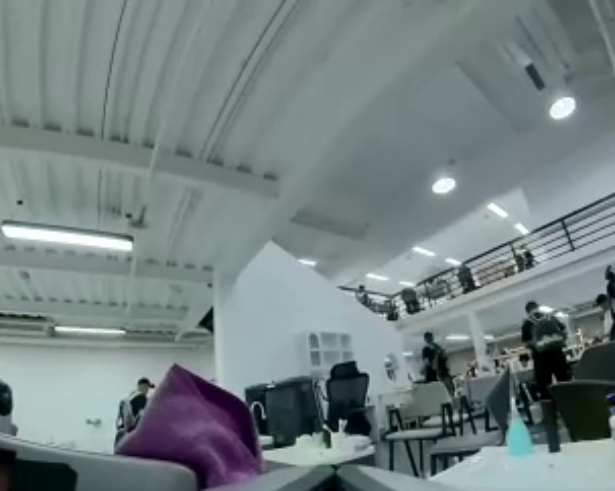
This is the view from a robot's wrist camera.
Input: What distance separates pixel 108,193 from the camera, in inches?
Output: ~97.4 inches
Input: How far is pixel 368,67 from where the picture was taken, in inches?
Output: ~68.6 inches
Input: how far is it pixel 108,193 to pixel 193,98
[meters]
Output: ~1.215 meters
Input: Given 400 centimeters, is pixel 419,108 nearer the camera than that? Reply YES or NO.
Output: NO
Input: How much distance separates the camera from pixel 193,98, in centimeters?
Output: ~188.9 centimeters
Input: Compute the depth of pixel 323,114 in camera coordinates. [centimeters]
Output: ~206.9 centimeters
